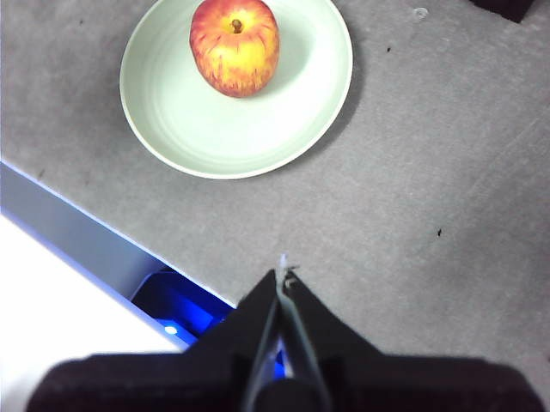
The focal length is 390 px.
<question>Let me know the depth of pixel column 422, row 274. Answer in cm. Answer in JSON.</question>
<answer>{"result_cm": 29.7}</answer>
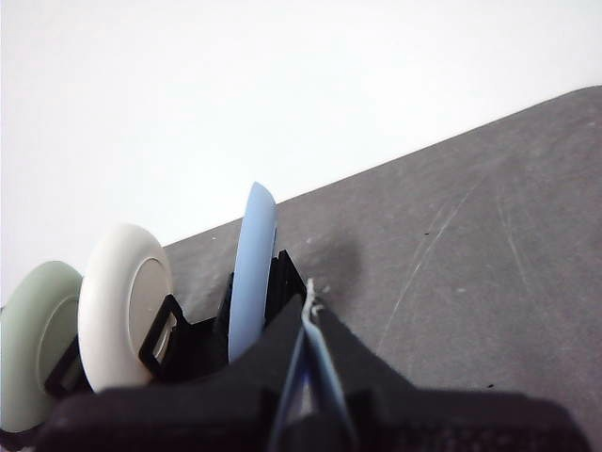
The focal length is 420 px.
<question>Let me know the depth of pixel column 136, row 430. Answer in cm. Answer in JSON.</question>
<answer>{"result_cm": 5.2}</answer>
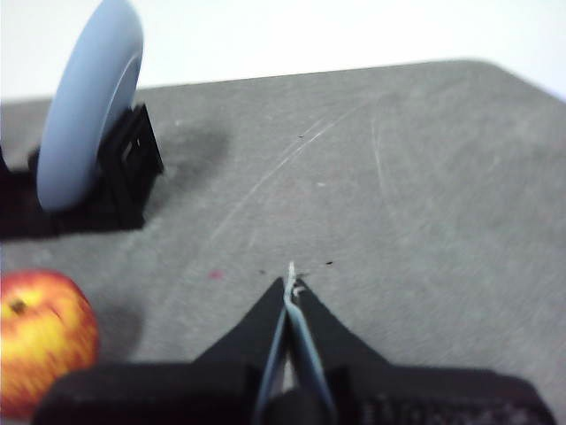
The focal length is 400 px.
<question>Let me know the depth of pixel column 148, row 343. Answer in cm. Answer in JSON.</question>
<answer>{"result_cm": 26.3}</answer>
